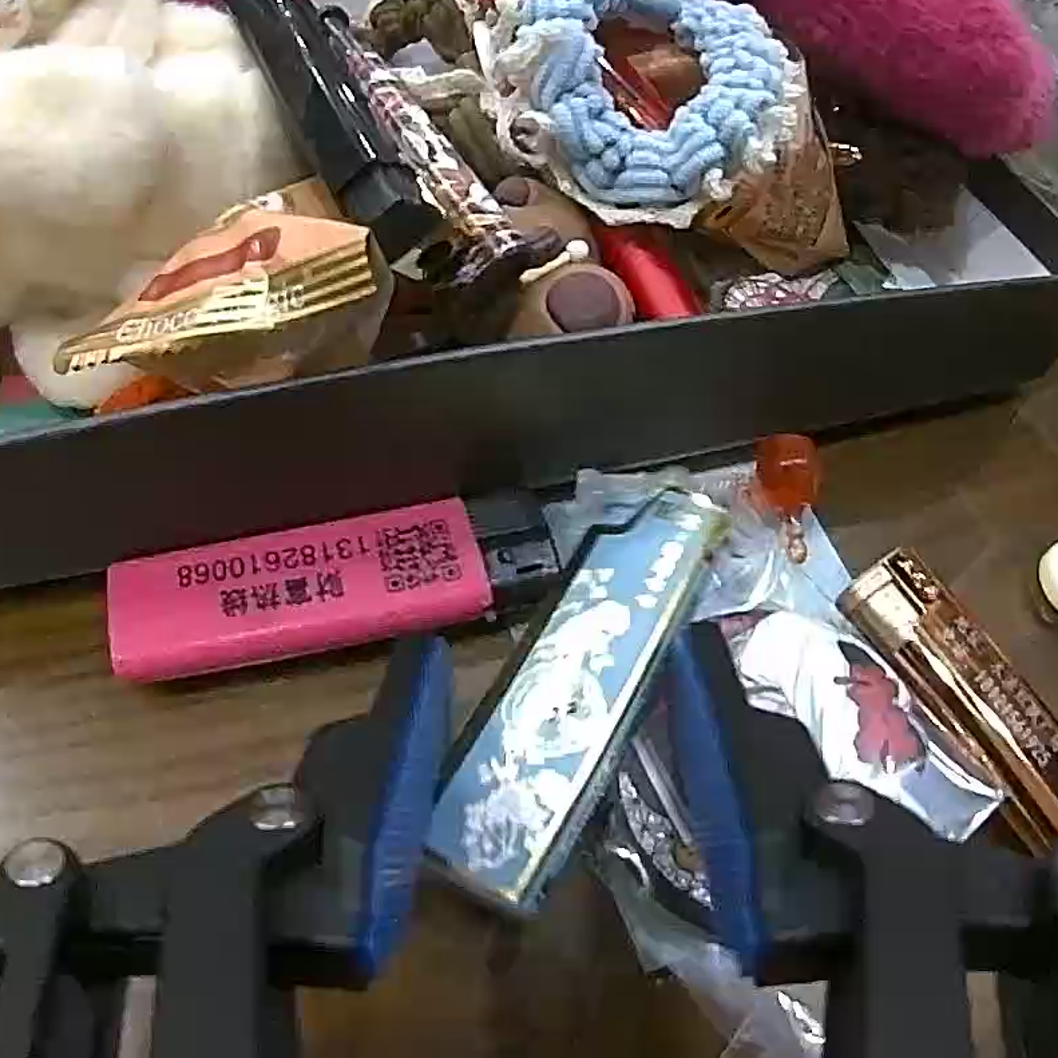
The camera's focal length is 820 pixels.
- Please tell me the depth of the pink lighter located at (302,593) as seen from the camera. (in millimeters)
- about 129 millimetres
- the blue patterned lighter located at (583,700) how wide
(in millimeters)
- about 19 millimetres
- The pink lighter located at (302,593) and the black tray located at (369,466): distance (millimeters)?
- about 24 millimetres
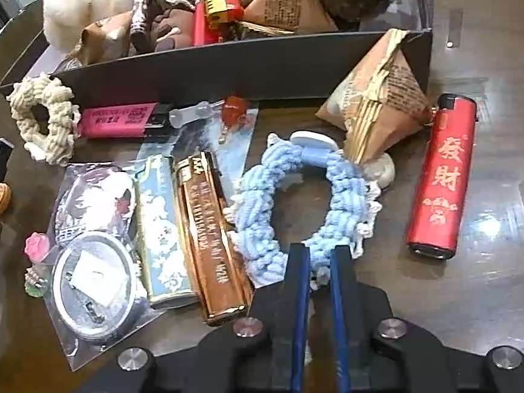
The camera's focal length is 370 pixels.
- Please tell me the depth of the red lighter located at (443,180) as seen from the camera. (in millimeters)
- about 144 millimetres
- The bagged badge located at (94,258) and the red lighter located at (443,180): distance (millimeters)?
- about 160 millimetres
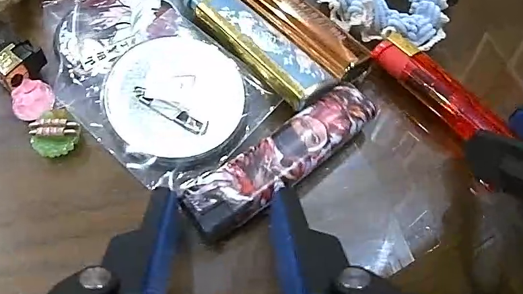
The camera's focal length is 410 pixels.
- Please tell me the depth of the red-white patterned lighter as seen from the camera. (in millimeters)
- about 135 millimetres
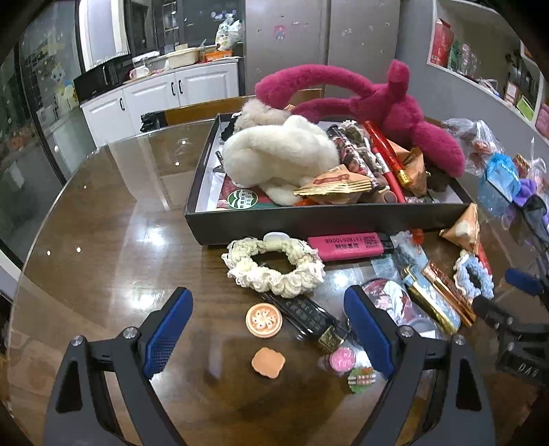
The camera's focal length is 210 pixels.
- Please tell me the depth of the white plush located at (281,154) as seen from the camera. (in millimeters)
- about 153 millimetres
